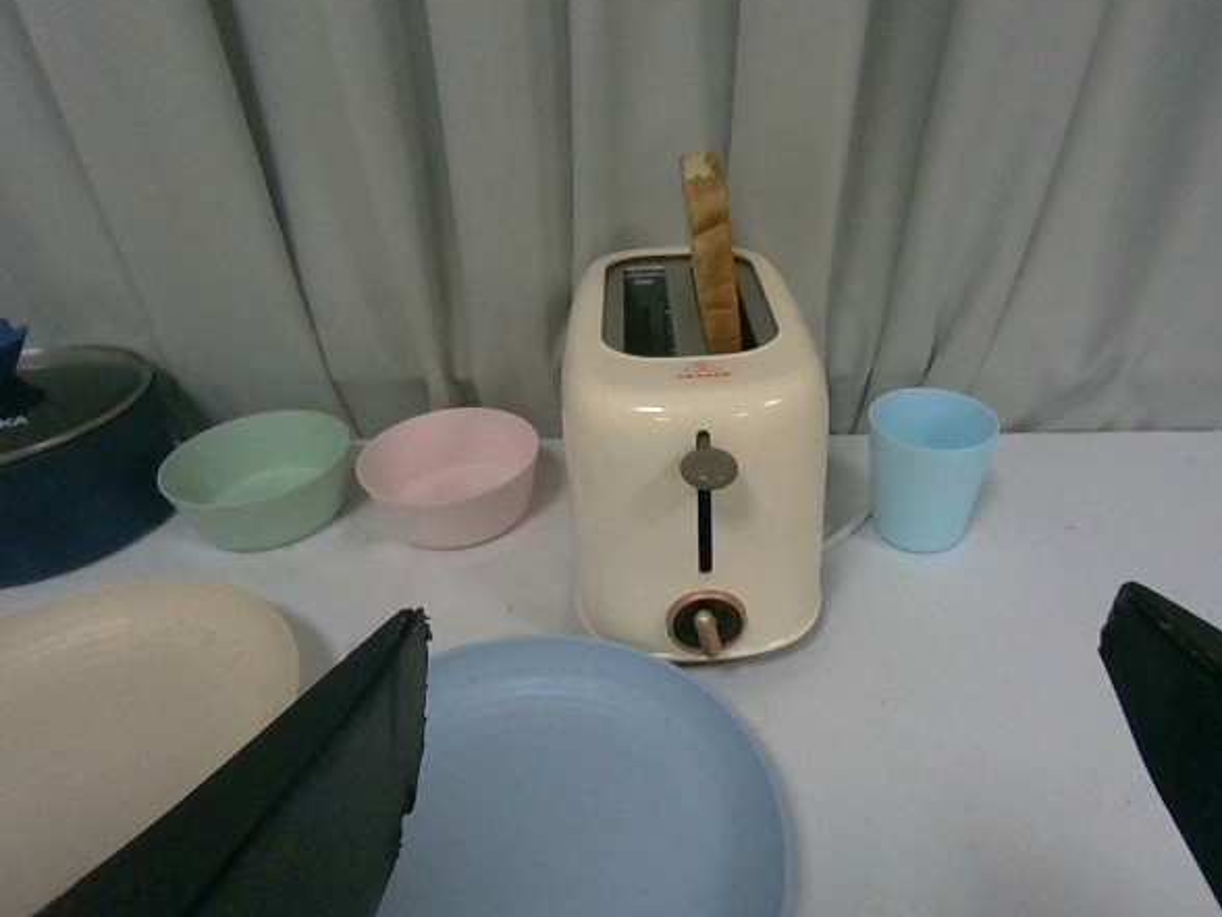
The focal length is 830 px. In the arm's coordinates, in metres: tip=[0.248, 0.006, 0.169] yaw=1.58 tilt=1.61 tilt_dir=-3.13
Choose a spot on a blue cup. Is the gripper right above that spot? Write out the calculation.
Blue cup: pixel (921, 500)
Going straight down, the gripper lands: below the picture
Gap right in the picture ≈ 0.134 m
Gap up in the picture ≈ 0.333 m
Picture right, in the arm's axes = (cos(yaw), sin(yaw)) = (cos(1.58), sin(1.58)) = (-0.009, 1.000)
Picture up, in the arm's axes = (-sin(yaw), cos(yaw)) = (-1.000, -0.009)
Move = gap right × picture right + gap up × picture up = 0.134 × (-0.009, 1.000) + 0.333 × (-1.000, -0.009) = (-0.334, 0.131) m
New position = tip + move = (0.248, 0.006) + (-0.334, 0.131) = (-0.086, 0.137) m
Length of the move = √((-0.334)² + 0.131²) = 0.359 m
Lined up (within 0.02 m)? 0.359 ≥ 0.02, so no
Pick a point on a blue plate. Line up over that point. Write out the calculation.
Blue plate: pixel (593, 782)
Going straight down, the gripper lands: below the picture
Gap right in the picture ≈ -0.049 m
Gap up in the picture ≈ 0.176 m
Picture right, in the arm's axes = (cos(yaw), sin(yaw)) = (cos(1.58), sin(1.58)) = (-0.009, 1.000)
Picture up, in the arm's axes = (-sin(yaw), cos(yaw)) = (-1.000, -0.009)
Move = gap right × picture right + gap up × picture up = -0.049 × (-0.009, 1.000) + 0.176 × (-1.000, -0.009) = (-0.176, -0.051) m
New position = tip + move = (0.248, 0.006) + (-0.176, -0.051) = (0.072, -0.045) m
Length of the move = √((-0.176)² + (-0.051)²) = 0.183 m
Already lined up (within 0.02 m)? 0.183 ≥ 0.02, so no
